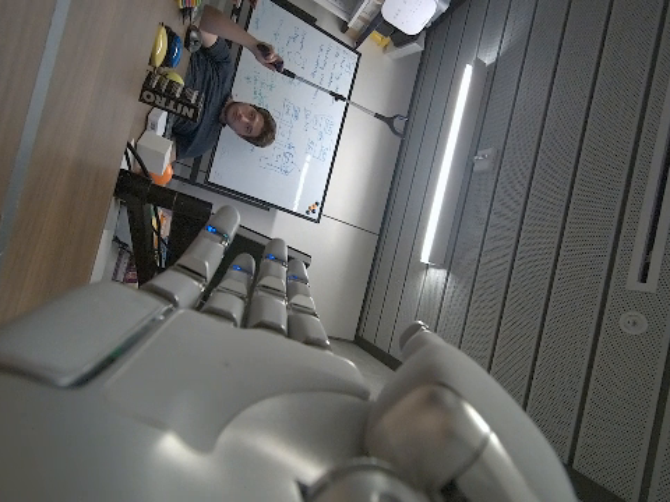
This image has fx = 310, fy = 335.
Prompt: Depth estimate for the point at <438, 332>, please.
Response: 6.1 feet

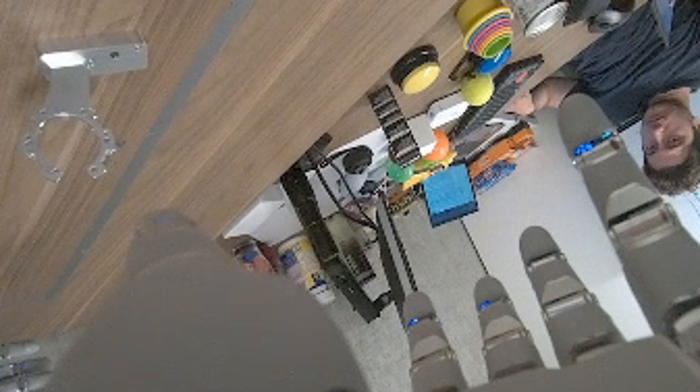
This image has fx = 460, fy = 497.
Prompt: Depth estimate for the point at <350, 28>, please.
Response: 1.8 feet

